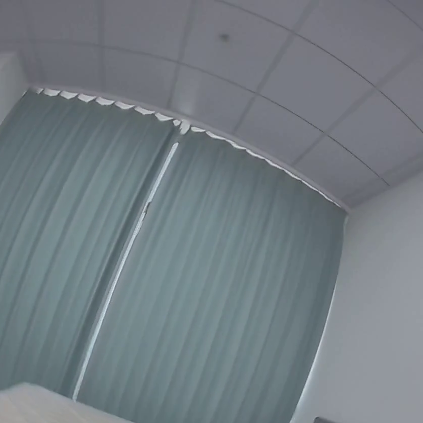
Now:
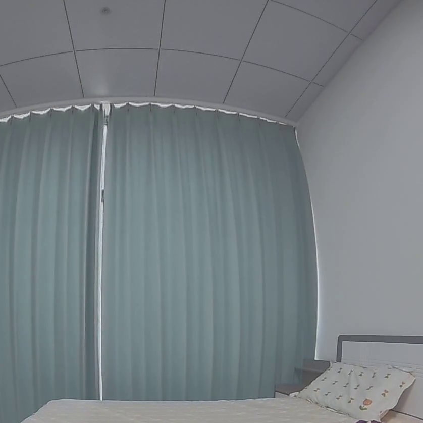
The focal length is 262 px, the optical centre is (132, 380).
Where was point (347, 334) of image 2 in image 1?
[324, 418]
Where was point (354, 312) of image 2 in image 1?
[338, 400]
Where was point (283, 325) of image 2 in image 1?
[268, 390]
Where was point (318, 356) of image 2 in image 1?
out of view
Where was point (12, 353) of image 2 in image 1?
[6, 322]
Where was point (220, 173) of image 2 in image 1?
[263, 229]
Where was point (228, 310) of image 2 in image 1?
[223, 357]
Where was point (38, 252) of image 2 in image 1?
[67, 236]
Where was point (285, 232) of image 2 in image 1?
[302, 305]
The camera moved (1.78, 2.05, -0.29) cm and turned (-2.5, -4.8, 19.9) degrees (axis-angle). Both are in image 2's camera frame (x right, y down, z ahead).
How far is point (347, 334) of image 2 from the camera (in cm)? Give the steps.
Match in image 1: (324, 418)
Lens distortion: too large to triangulate
Depth by eye: about 153.2 cm
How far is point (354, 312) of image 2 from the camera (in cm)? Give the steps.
Match in image 1: (338, 400)
Lens distortion: too large to triangulate
Depth by eye: about 144.6 cm
